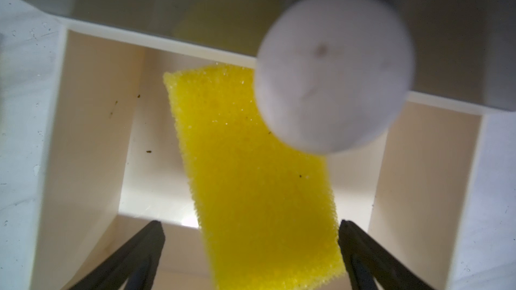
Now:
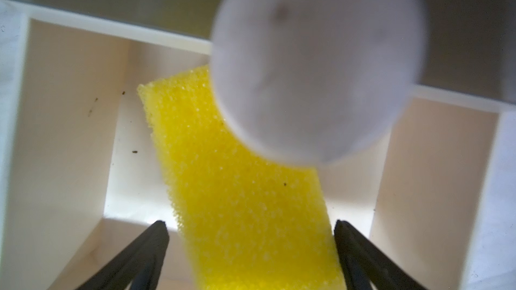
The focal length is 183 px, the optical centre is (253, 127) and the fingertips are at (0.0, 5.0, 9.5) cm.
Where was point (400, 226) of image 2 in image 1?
[397, 219]
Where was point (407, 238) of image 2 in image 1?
[404, 230]
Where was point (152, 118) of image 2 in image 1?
[177, 108]
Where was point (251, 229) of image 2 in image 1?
[269, 219]
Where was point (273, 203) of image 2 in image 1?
[290, 193]
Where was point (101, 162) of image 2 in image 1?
[117, 162]
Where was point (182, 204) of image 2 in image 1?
[204, 196]
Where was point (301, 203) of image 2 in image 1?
[314, 193]
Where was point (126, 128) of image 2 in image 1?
[140, 129]
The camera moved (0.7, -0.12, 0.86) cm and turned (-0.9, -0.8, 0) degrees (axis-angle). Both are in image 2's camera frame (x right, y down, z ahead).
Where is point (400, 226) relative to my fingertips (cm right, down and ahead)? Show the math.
Same point in image 1: (397, 219)
Lens distortion: small, but non-square pixels can throw off triangulation
Depth ≈ 10.9 cm
Right of the camera ≈ 8.8 cm
Down from the camera ≈ 5.5 cm
Offset = (right, down, depth) - fingertips = (8.8, 5.5, 10.9) - (0.0, 5.0, 9.5) = (8.8, 0.5, 1.4) cm
Would closing now pinch that exact spot? no
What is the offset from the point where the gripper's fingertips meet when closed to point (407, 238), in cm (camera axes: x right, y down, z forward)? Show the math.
Same point in image 1: (404, 230)
Lens distortion: small
Corrected for the turn = (404, 230) rotated by (0.9, 0.8, 0) degrees = (407, 227)
Parallax in y = 227 - 238 = -11 px
Pixels from centre = 227 - 127 = 100 px
Depth = (focal length · move down - pixels from centre · move ahead) / parallax = (183 · (-0.12) - 100 · 0.86) / (-11) = (-21.96 - 86) / (-11) = -107.96 / (-11) = 9.8 cm
Right of the camera ≈ 8.3 cm
Down from the camera ≈ 5.6 cm
Offset = (right, down, depth) - fingertips = (8.3, 5.6, 9.8) - (0.0, 5.0, 9.5) = (8.3, 0.6, 0.3) cm
Would closing now pinch that exact spot? no
